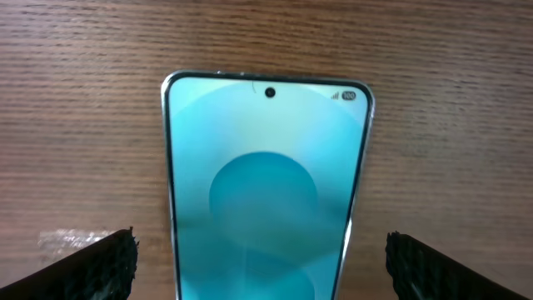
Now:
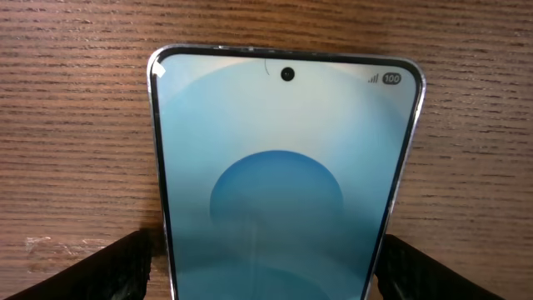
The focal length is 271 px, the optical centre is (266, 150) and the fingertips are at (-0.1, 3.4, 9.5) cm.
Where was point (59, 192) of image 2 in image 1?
[72, 190]
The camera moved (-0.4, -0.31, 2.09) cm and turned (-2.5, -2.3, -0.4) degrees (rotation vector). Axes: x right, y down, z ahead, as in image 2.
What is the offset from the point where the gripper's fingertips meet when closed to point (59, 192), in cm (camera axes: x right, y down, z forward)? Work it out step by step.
Match in image 1: (72, 190)
Lens distortion: small
With the camera's turn undone = (72, 190) rotated by (2.5, 2.3, 0.4) degrees = (89, 176)
Disparity in x = 89 − 59 = 30 px
Pixels from centre = 89 − 266 = -177 px
Depth = (focal length × move right − pixels from centre × move ahead) ÷ disparity = (271 × (-0.4) − (-177) × 2.09) ÷ 30 = (-108.4 − (-369.93)) ÷ 30 = 261.53 ÷ 30 = 8.7 cm
Right of the camera = (x − centre x) × depth ÷ focal length = (59 − 266) × 8.7 ÷ 271 = -6.6 cm
Down from the camera = (y − centre y) × depth ÷ focal length = (192 − 150) × 8.7 ÷ 271 = 1.3 cm
Offset = (right, down, depth) − fingertips = (-6.6, 1.3, 8.7) − (-0.1, 3.4, 9.5) = (-6.5, -2.1, -0.8) cm
Between the fingers? no
